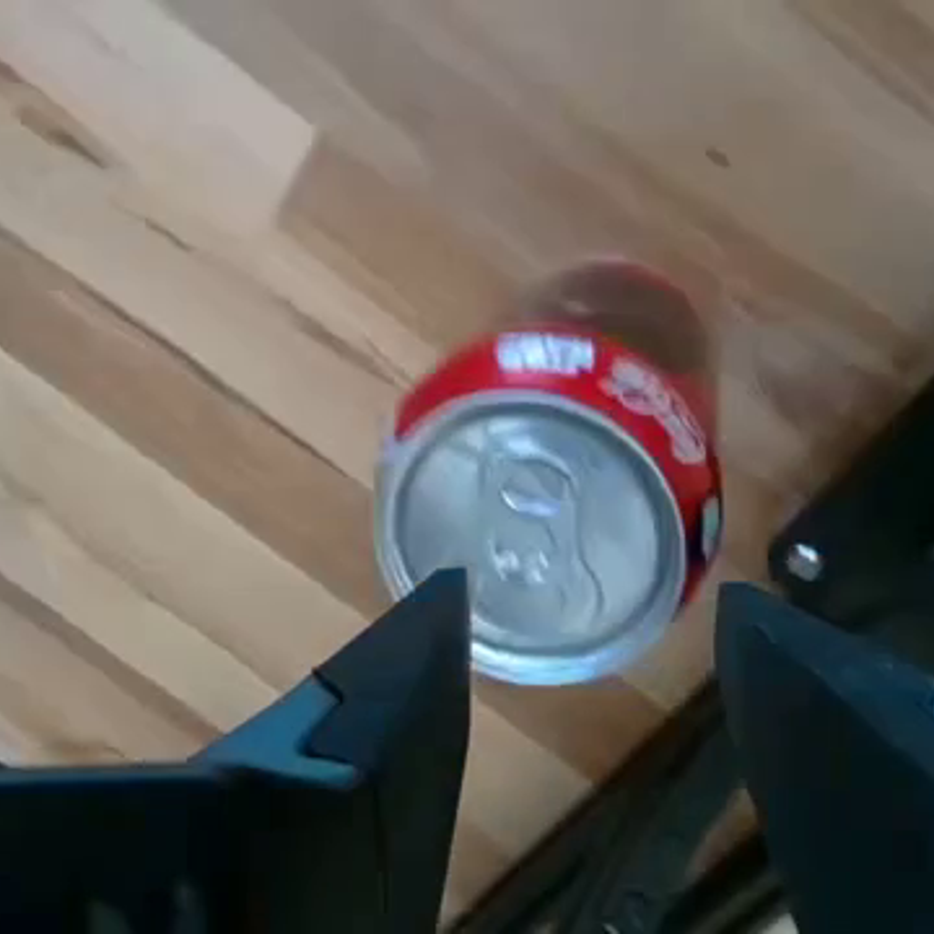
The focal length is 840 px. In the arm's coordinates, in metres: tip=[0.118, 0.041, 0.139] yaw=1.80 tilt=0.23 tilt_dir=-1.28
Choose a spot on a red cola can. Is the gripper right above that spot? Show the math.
Red cola can: pixel (546, 507)
Going straight down, the gripper lands at: (644, 514)
Error right in the picture ≈ -0.016 m
Error up in the picture ≈ 0.000 m
Picture right, in the arm's axes = (cos(yaw), sin(yaw)) = (cos(1.80), sin(1.80)) = (-0.227, 0.974)
Picture up, in the arm's axes = (-sin(yaw), cos(yaw)) = (-0.974, -0.227)
Move = error right × picture right + error up × picture up = -0.016 × (-0.227, 0.974) + 0.000 × (-0.974, -0.227) = (0.004, -0.016) m
Goal = tip + move = (0.118, 0.041) + (0.004, -0.016) = (0.122, 0.025) m
Distance to move = √(0.004² + (-0.016)²) = 0.016 m
Lined up (within 0.02 m)? 0.016 < 0.02, so yes
